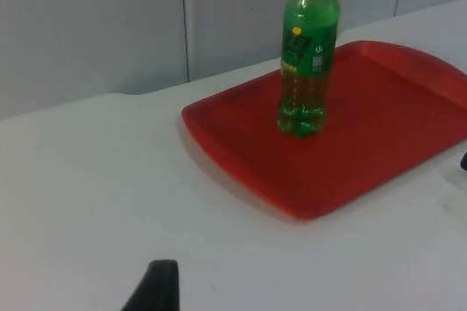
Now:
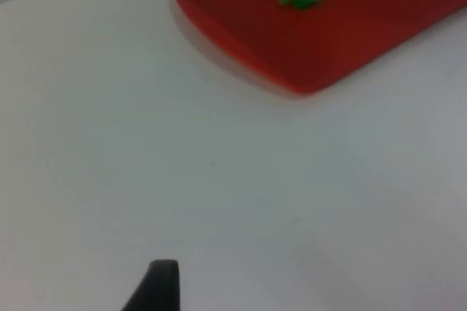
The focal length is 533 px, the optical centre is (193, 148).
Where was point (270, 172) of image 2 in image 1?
[269, 299]
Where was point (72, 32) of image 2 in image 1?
[84, 146]
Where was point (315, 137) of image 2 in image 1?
[314, 264]
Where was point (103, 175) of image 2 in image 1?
[101, 291]
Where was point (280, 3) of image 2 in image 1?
[282, 130]
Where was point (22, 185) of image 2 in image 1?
[19, 298]
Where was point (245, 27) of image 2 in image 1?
[248, 151]
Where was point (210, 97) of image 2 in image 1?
[212, 217]
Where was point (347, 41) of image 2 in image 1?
[345, 171]
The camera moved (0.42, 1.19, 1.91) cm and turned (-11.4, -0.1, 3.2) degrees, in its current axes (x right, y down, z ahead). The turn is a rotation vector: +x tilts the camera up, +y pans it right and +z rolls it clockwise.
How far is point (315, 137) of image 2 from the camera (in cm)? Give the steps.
Match in image 1: (314, 264)
Lens distortion: small
Without the rotation = (314, 264) rotated by (11.4, 0.1, -3.2) degrees = (316, 149)
Shift in y = 149 - 137 = 12 px
Pixels from centre = 149 - 148 = 1 px
Depth = (focal length * move down - pixels from centre * move ahead) / shift = (533 * 1.19 - 1 * 1.91) / 12 = (634.27 - 1.91) / 12 = 632.36 / 12 = 52.7 cm
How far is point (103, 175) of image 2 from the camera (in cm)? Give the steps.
Match in image 1: (101, 291)
Lens distortion: small
Without the rotation = (101, 291) rotated by (11.4, 0.1, -3.2) degrees = (110, 186)
Shift in y = 186 - 175 = 11 px
Pixels from centre = 186 - 148 = 38 px
Depth = (focal length * move down - pixels from centre * move ahead) / shift = (533 * 1.19 - 38 * 1.91) / 11 = (634.27 - 72.58) / 11 = 561.69 / 11 = 51.1 cm
